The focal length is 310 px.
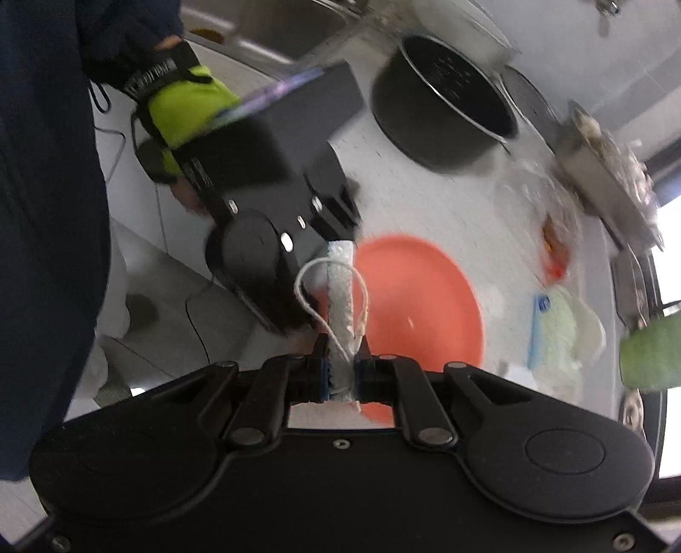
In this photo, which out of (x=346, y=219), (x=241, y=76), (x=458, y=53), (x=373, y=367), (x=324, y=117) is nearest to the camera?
(x=373, y=367)

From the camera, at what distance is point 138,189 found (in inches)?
25.00

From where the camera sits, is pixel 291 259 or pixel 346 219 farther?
pixel 346 219

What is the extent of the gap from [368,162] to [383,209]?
0.06 meters

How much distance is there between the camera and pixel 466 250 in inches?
15.13

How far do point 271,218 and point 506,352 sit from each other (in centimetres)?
33.9

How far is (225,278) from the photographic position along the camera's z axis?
0.525 ft

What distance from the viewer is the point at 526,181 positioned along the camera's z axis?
422 millimetres

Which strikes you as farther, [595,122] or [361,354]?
[595,122]

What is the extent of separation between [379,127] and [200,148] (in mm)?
318

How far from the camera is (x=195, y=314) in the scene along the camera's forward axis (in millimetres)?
921

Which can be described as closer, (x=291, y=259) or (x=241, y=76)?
(x=291, y=259)

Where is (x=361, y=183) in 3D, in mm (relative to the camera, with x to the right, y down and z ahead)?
(21, -93, 344)

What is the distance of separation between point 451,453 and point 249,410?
0.145 feet

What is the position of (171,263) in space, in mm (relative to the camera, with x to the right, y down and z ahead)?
(-553, -14, 928)

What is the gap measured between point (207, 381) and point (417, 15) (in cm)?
62.3

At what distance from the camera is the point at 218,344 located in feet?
3.04

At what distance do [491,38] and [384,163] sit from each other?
13.41 inches

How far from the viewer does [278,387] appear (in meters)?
0.08

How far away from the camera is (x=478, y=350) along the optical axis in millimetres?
228

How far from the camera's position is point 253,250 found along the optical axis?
0.17 m

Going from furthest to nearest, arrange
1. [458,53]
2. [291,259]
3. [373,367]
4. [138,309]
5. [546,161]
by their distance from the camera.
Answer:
[138,309] → [546,161] → [458,53] → [291,259] → [373,367]

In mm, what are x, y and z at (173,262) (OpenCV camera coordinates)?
(-549, -17, 931)
